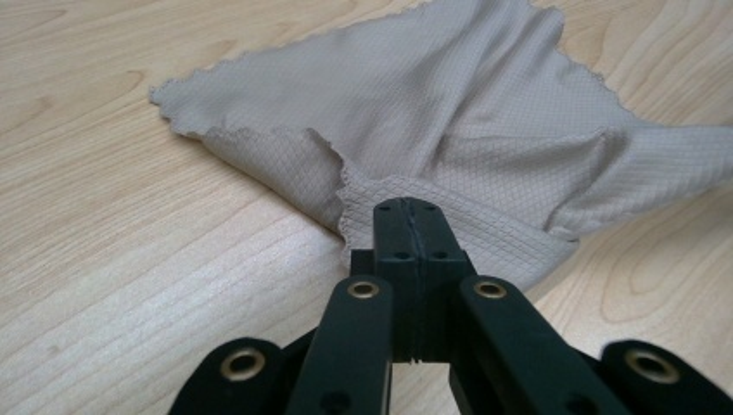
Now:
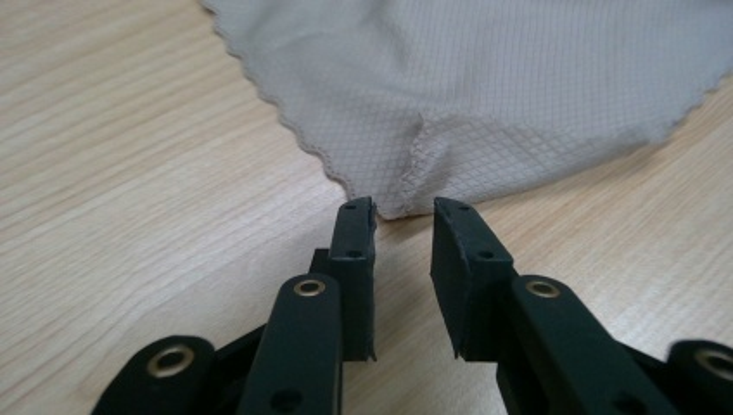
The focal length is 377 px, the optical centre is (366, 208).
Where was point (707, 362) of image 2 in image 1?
on the gripper
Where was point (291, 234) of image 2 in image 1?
out of view
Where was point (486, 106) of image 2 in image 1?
hidden
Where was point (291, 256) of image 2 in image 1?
out of view
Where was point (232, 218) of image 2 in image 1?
out of view
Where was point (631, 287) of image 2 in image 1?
out of view
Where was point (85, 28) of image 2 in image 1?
[89, 266]
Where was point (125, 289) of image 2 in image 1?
out of view
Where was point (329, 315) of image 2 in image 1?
on the gripper
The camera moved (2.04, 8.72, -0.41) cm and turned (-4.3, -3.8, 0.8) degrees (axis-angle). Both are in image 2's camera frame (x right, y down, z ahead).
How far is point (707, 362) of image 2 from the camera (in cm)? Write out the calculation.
Same point in image 1: it moves with the camera, so can't triangulate
Estimated depth ≈ 5.4 cm
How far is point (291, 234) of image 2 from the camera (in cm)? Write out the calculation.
Same point in image 1: out of view, so can't triangulate
Estimated depth ≈ 12.2 cm
